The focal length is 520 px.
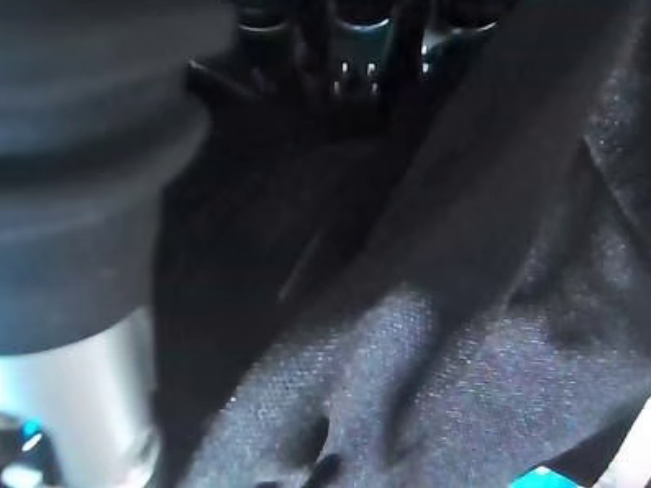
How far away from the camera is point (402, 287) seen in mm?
77

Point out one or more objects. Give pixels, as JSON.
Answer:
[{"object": "black cloth", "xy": [527, 269]}]

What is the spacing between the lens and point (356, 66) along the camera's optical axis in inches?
3.90

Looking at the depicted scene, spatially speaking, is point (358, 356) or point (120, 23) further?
point (358, 356)

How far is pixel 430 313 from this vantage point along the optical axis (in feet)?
0.261

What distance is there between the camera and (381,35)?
0.096 metres

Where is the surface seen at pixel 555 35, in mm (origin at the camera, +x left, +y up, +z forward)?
(-32, 29, 78)

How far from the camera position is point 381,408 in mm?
85

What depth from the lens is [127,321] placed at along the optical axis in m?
0.065

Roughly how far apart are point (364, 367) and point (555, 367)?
0.038m

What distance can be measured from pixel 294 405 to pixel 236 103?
60 millimetres

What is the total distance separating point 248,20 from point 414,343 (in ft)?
0.208

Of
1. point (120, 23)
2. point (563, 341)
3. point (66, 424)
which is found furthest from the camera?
point (563, 341)

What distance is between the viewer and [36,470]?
0.071 m

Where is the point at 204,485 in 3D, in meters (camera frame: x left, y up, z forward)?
(0.022, -0.043, 0.088)

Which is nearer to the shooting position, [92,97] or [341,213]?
[92,97]

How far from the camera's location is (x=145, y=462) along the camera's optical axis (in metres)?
0.079

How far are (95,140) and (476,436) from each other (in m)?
0.085
